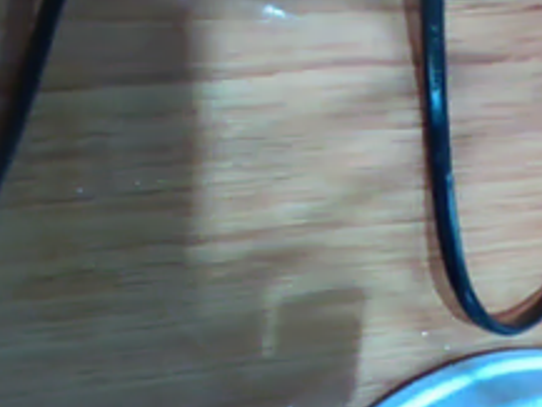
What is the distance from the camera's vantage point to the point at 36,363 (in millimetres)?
235

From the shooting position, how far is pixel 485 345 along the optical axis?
302 mm

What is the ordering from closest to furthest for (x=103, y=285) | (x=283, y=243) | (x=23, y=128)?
(x=23, y=128) → (x=103, y=285) → (x=283, y=243)

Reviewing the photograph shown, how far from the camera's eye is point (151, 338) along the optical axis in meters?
0.248

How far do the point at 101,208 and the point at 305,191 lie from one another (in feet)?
0.163

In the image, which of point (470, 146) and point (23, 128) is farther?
point (470, 146)

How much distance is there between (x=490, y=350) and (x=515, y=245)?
0.096 feet

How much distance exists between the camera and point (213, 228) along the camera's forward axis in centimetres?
24.7

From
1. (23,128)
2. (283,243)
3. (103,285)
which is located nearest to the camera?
(23,128)

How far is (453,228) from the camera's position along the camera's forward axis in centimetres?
27.7

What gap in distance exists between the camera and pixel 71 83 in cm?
21.9

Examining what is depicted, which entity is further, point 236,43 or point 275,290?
point 275,290

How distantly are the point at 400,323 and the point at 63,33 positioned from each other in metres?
0.117

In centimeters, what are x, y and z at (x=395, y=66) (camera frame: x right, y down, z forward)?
(2.7, -3.0, 25.8)

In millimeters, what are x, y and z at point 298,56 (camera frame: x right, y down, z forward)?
(6, -31, 244)

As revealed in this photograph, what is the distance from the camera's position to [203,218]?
245 millimetres

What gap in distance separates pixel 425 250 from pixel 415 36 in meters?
0.053

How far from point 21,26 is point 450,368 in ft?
0.477

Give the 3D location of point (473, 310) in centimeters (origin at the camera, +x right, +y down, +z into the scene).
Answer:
(5.0, 2.7, 28.4)

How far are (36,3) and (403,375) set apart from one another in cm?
13.8

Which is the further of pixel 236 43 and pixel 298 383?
pixel 298 383

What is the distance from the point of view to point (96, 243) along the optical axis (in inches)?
9.18

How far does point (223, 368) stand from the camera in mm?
261
